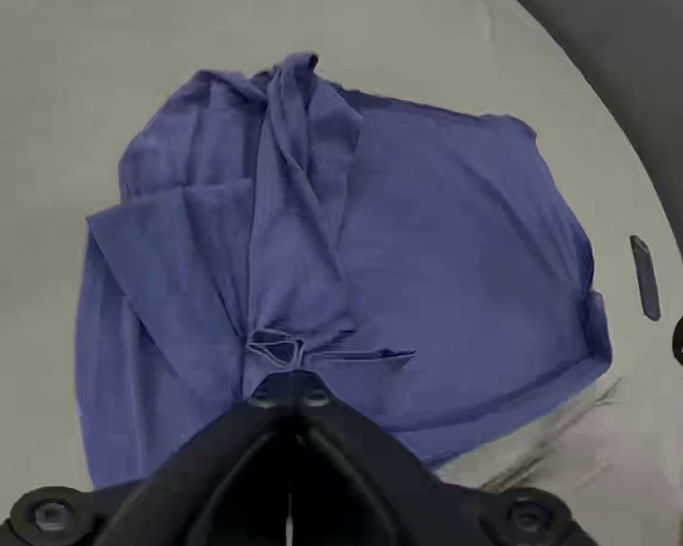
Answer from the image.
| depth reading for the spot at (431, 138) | 13.4 in. |
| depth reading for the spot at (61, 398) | 6.1 in. |
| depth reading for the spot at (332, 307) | 8.7 in. |
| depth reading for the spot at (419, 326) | 10.2 in. |
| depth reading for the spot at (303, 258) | 8.7 in. |
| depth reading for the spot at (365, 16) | 16.4 in. |
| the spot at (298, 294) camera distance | 8.5 in. |
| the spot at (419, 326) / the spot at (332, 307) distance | 3.0 in. |
